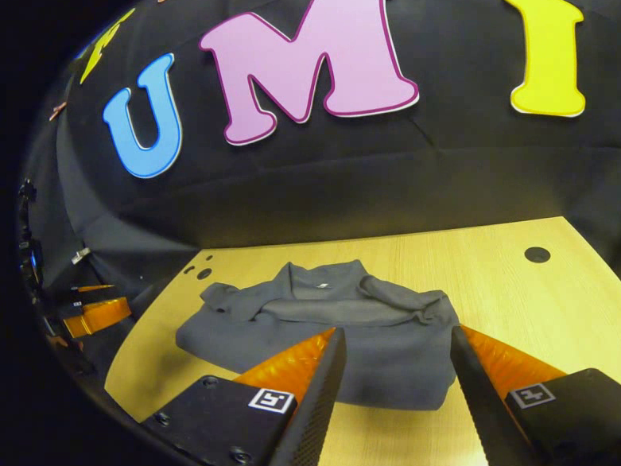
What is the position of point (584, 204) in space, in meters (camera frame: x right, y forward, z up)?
(0.608, 0.324, 0.070)

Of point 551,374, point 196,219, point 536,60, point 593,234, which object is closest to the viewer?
point 551,374

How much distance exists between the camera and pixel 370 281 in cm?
40.5

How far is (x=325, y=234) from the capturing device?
24.18 inches

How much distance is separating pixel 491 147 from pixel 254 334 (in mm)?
573

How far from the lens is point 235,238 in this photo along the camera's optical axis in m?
0.710

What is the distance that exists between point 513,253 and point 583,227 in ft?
0.870

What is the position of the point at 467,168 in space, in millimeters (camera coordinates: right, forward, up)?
(276, 381, 135)

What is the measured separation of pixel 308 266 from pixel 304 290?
0.095m

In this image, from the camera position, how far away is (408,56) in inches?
10.71

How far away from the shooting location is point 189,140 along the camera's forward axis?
0.481 m

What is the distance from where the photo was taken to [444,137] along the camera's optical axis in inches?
13.85

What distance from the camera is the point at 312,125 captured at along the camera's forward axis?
0.401 m

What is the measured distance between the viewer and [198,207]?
62.9cm

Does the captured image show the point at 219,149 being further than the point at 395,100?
Yes

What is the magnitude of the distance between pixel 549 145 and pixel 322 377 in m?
0.524

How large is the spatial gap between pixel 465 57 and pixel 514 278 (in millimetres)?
429

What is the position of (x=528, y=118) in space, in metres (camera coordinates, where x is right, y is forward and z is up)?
(0.344, 0.266, 0.225)

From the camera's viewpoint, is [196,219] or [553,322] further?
[196,219]

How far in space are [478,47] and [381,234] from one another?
48.3 centimetres

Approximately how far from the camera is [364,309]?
0.400m

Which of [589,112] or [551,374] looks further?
[589,112]

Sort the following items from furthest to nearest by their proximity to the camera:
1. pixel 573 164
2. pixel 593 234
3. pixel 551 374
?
pixel 593 234, pixel 573 164, pixel 551 374
